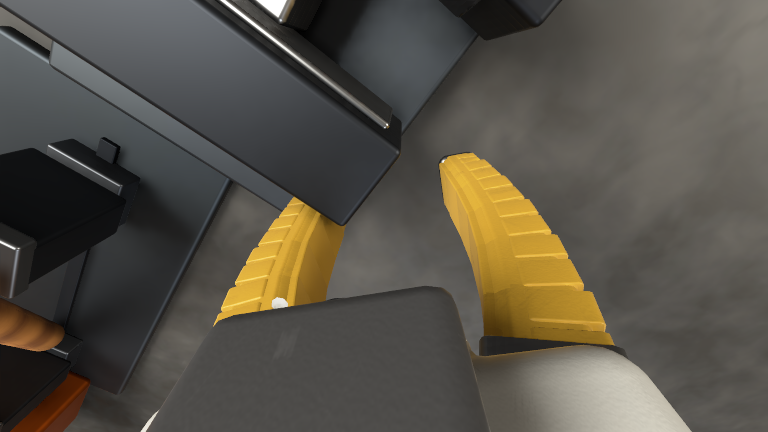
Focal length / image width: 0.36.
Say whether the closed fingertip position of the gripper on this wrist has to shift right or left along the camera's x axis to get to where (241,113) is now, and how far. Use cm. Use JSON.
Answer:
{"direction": "left", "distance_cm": 5.9}

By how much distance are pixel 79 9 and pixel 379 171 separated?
118mm

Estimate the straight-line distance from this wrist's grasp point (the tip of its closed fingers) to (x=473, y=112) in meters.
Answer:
0.082

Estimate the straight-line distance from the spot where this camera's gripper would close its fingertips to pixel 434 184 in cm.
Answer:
6.1

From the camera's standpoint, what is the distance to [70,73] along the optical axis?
181 mm

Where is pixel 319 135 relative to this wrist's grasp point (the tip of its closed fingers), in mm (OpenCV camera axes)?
(-30, -19, -51)

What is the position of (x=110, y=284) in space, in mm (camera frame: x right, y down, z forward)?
(-254, 64, 274)

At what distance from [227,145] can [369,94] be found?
71 millimetres

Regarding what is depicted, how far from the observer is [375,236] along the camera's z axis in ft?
0.797

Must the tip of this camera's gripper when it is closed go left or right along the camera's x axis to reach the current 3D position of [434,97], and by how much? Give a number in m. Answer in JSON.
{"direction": "right", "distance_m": 0.029}

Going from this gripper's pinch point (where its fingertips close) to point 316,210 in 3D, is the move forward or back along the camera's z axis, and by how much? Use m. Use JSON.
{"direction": "back", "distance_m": 0.035}

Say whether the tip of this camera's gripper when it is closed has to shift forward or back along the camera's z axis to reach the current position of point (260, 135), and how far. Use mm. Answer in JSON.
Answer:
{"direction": "back", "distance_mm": 50}

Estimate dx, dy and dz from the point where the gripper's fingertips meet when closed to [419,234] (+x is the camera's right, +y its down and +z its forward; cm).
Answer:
(2.5, 2.8, 7.1)

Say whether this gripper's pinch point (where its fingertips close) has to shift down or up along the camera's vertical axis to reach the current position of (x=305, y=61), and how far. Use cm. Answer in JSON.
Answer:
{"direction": "up", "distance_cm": 4.7}

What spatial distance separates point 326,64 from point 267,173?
5.6 centimetres

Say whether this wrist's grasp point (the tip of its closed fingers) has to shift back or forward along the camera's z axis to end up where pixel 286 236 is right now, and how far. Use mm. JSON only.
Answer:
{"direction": "back", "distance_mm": 49}

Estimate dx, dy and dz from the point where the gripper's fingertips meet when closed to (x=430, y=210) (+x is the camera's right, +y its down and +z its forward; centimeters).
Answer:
(3.2, 0.9, 6.0)

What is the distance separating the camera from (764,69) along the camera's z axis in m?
0.174

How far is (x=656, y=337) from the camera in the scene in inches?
10.84

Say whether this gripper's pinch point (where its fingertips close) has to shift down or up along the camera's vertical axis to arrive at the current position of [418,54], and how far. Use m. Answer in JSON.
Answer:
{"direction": "up", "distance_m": 0.077}
